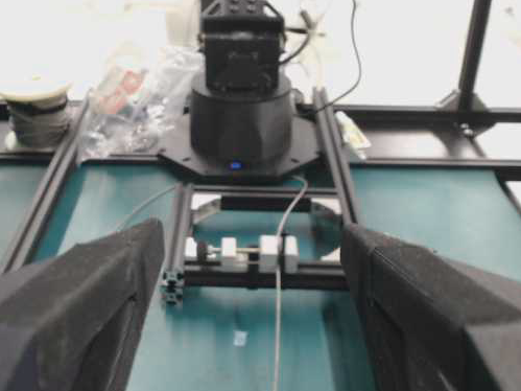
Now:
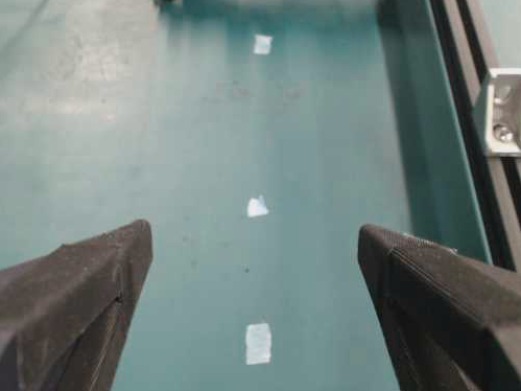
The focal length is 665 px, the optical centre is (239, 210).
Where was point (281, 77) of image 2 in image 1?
[253, 364]
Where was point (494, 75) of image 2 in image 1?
hidden
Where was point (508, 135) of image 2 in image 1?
out of view
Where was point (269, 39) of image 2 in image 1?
[245, 334]
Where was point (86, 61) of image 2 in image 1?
hidden
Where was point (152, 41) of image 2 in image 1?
[161, 336]
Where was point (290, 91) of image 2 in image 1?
[260, 375]
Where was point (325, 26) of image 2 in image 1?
[284, 325]
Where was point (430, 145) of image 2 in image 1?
out of view
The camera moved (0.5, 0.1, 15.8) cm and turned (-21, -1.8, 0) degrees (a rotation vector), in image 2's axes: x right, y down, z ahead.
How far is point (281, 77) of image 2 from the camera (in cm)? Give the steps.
Match in image 1: (253, 364)
Lens distortion: small
With the camera's turn undone = (253, 364) rotated by (21, 1.8, 0) degrees = (274, 117)
Parallax in y = 117 - 77 = 40 px
Pixels from centre = 117 - 210 = -93 px
Depth = (focal length * move down - pixels from centre * move ahead) / parallax = (665 * 0.1 - (-93) * 15.8) / 40 = (66.5 - (-1469.4)) / 40 = 1535.9 / 40 = 38.4 cm
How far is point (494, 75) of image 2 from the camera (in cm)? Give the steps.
Match in image 1: hidden, so can't triangulate
Depth by eye ~ 29.0 cm
